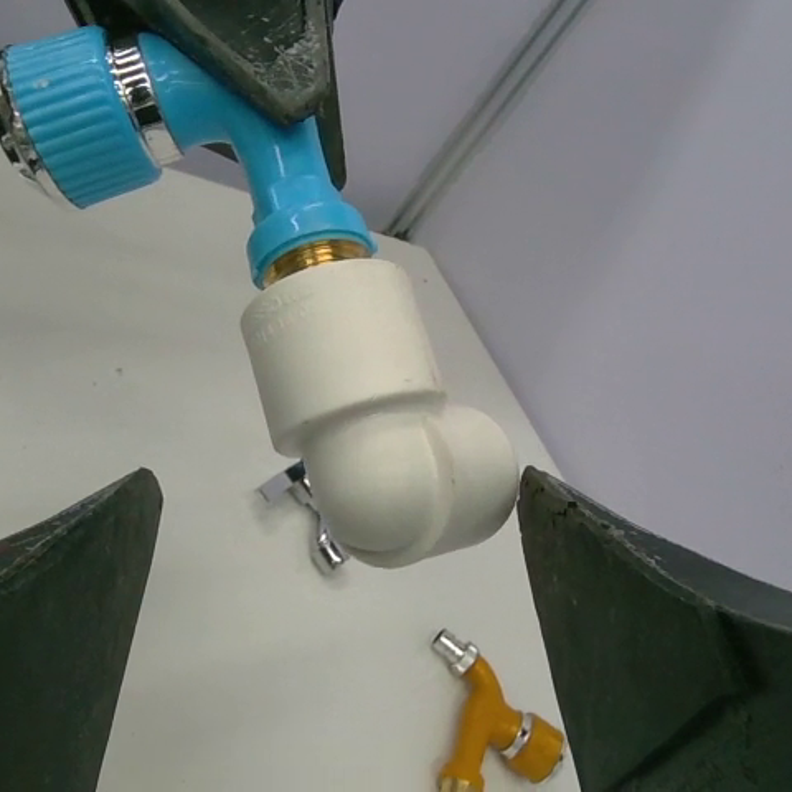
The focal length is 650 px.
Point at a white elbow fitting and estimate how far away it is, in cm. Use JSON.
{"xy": [413, 471], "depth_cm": 11.7}
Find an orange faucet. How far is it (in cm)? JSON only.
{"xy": [527, 741], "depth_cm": 41.8}
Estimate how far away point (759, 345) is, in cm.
59.0
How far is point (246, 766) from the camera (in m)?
0.339
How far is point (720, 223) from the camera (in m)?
0.623
